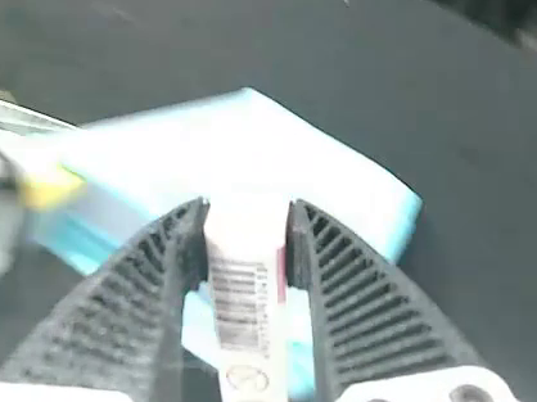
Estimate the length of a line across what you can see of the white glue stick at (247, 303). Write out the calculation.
Actual size ~ 1.6 cm
Edge pixels: (213, 303), (286, 304)
Size in pixels = sqrt((286 - 213)**2 + (304 - 303)**2) = 73 px
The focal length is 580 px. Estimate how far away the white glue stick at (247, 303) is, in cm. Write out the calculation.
Distance from the camera = focal length * actual size / size in pixels = 580 * 1.6 / 73 = 12.7 cm
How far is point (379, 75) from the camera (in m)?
0.419
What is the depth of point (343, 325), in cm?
9.3
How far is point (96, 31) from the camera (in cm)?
41.3
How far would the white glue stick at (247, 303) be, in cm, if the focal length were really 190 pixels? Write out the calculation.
Distance from the camera = focal length * actual size / size in pixels = 190 * 1.6 / 73 = 4.2 cm
